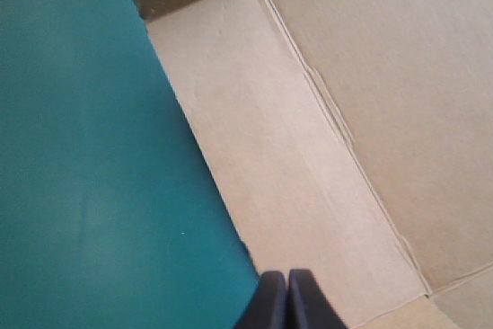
<question>On which side, left or right, of the fingers is the teal-green cover located at [91, 218]? Reply in plain English.</question>
<answer>Hmm, left.</answer>
<question>I'd like the distance from the camera to the teal-green cover located at [91, 218]. [centimeters] A rough figure will do. Reply in plain English.</question>
<answer>Estimated at 36 cm.</answer>
